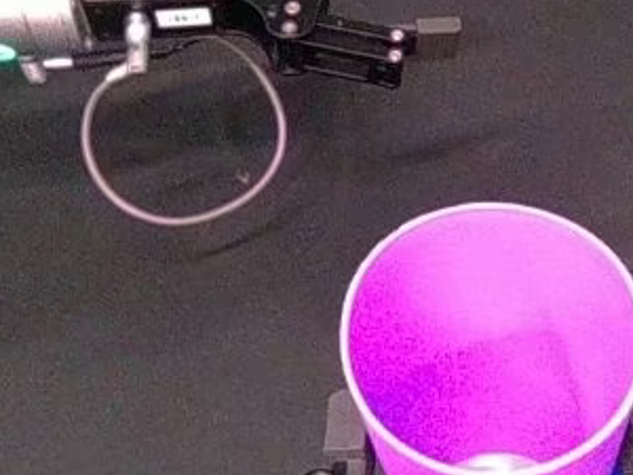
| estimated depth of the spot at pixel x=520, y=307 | 18.1 cm |
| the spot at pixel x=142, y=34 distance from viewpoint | 33.0 cm |
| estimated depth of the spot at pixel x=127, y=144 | 46.5 cm |
